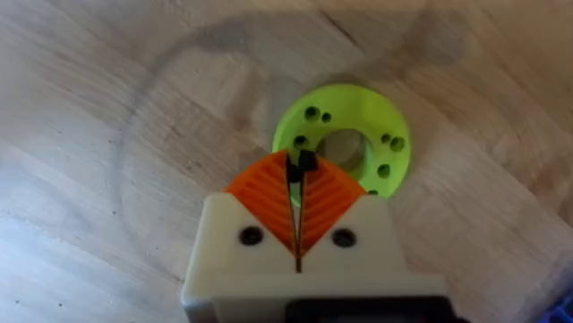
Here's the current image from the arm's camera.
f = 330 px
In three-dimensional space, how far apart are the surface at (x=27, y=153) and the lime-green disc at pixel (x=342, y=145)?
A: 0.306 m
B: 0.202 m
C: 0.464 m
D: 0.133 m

B

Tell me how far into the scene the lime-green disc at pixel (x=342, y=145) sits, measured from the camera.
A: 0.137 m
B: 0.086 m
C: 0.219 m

C

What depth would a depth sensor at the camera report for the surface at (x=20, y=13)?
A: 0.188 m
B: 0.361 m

A

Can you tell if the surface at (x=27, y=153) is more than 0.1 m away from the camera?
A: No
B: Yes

B

